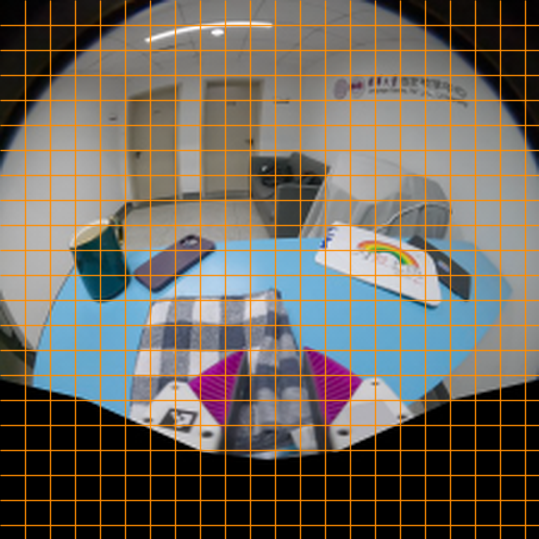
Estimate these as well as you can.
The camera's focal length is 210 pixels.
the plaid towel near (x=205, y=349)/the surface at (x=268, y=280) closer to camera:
The plaid towel near (x=205, y=349)
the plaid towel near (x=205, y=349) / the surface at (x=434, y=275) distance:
49.6 cm
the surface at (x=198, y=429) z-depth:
6.2 cm
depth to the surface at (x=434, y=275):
38.4 cm
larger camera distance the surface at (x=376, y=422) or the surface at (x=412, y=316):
The surface at (x=412, y=316)
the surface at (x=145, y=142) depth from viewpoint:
265.2 cm
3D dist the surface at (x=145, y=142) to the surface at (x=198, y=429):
402.5 cm
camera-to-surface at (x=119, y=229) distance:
35.0 cm
